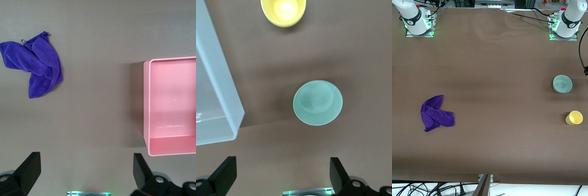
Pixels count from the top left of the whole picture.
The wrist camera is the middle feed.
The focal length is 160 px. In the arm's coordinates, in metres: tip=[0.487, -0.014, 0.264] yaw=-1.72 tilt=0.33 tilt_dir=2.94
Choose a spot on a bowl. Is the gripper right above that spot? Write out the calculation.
Bowl: at (317, 103)
Where the gripper would land: (291, 81)
Gap right in the picture ≈ 0.071 m
Gap up in the picture ≈ -0.065 m
Picture right, in the arm's axes = (cos(yaw), sin(yaw)) = (cos(-1.72), sin(-1.72)) = (-0.149, -0.989)
Picture up, in the arm's axes = (-sin(yaw), cos(yaw)) = (0.989, -0.149)
Move = gap right · picture right + gap up · picture up = 0.071 · (-0.149, -0.989) + (-0.065) · (0.989, -0.149) = (-0.075, -0.061) m
New position = tip + move = (0.487, -0.014) + (-0.075, -0.061) = (0.412, -0.075) m
Length of the move = √((-0.075)² + (-0.061)²) = 0.097 m
Lined up (within 0.02 m)? 0.097 ≥ 0.02, so no
